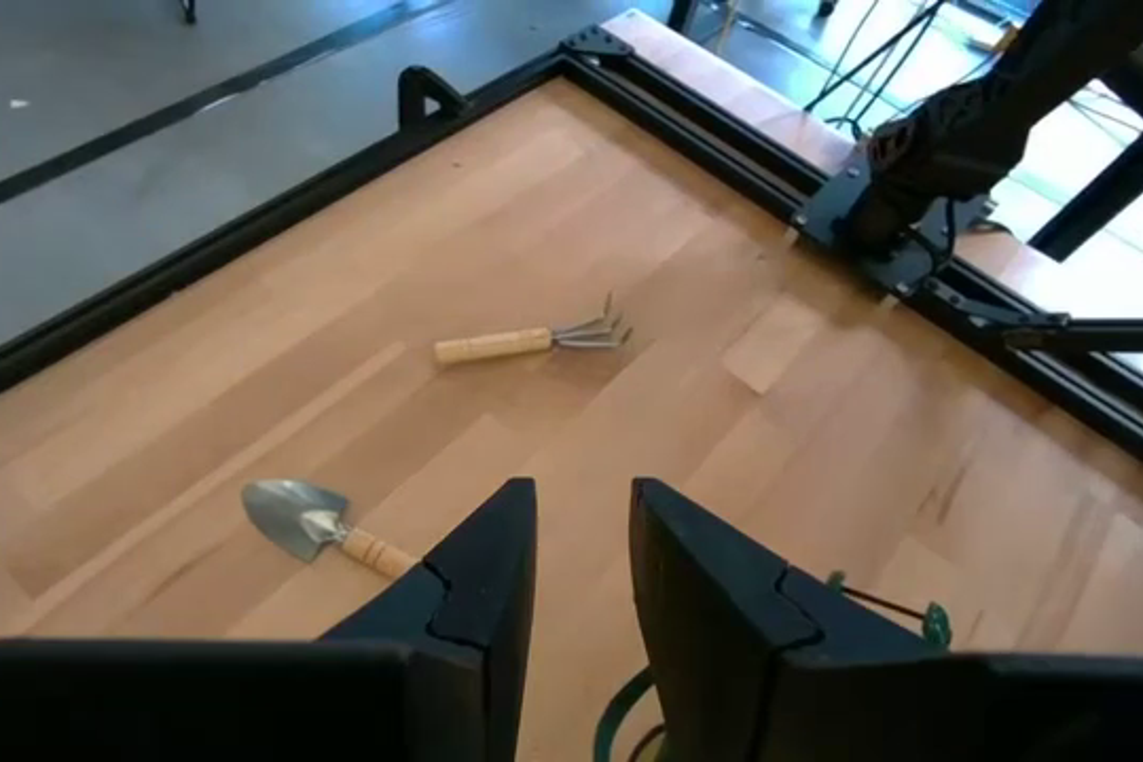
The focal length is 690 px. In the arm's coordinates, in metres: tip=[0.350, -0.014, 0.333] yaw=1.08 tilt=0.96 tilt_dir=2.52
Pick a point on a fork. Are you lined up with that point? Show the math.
Fork: pixel (532, 341)
Spot straight below the gripper: (427, 756)
Offset right in the image ≈ 0.060 m
Offset up in the image ≈ 0.289 m
Image right, in the arm's axes = (cos(yaw), sin(yaw)) = (cos(1.08), sin(1.08)) = (0.471, 0.882)
Image up, in the arm's axes = (-sin(yaw), cos(yaw)) = (-0.882, 0.471)
Move = offset right · image right + offset up · image up = 0.060 · (0.471, 0.882) + 0.289 · (-0.882, 0.471) = (-0.227, 0.189) m
Goal = tip + move = (0.350, -0.014) + (-0.227, 0.189) = (0.123, 0.175) m
Length of the move = √((-0.227)² + 0.189²) = 0.295 m
Lined up (within 0.02 m)? 0.295 ≥ 0.02, so no
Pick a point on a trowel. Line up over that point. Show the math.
Trowel: pixel (331, 532)
Spot straight below the gripper: (427, 756)
Offset right in the image ≈ -0.072 m
Offset up in the image ≈ 0.129 m
Image right, in the arm's axes = (cos(yaw), sin(yaw)) = (cos(1.08), sin(1.08)) = (0.471, 0.882)
Image up, in the arm's axes = (-sin(yaw), cos(yaw)) = (-0.882, 0.471)
Move = offset right · image right + offset up · image up = -0.072 · (0.471, 0.882) + 0.129 · (-0.882, 0.471) = (-0.148, -0.003) m
Goal = tip + move = (0.350, -0.014) + (-0.148, -0.003) = (0.202, -0.017) m
Length of the move = √((-0.148)² + (-0.003)²) = 0.148 m
Lined up to begin with (within 0.02 m)? 0.148 ≥ 0.02, so no
